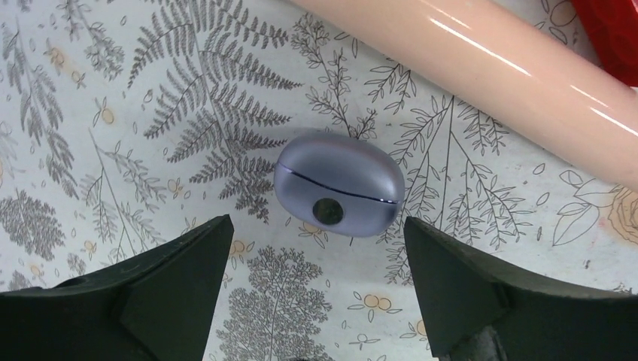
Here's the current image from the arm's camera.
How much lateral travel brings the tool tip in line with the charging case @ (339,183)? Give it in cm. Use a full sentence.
Measured sideways from the fingers, the position of the charging case @ (339,183) is 1.1 cm right.
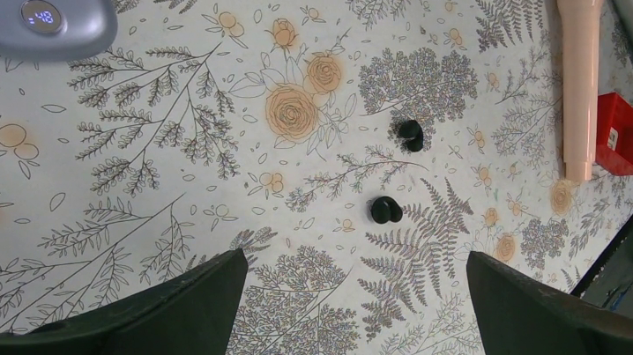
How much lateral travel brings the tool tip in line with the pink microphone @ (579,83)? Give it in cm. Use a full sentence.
Measured sideways from the fingers, the position of the pink microphone @ (579,83) is 23.6 cm right.
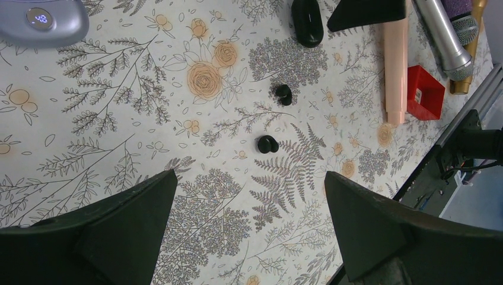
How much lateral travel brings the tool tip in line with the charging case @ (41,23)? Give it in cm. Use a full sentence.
Measured sideways from the fingers, the position of the charging case @ (41,23) is 15.5 cm left.
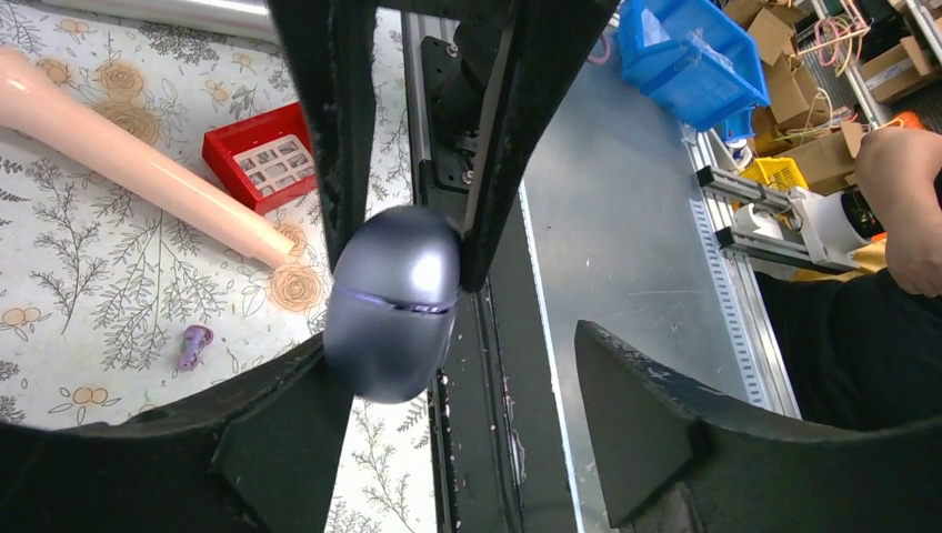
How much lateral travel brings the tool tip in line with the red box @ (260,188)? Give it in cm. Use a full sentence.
Measured sideways from the fingers, the position of the red box @ (260,188) is 17.2 cm left.
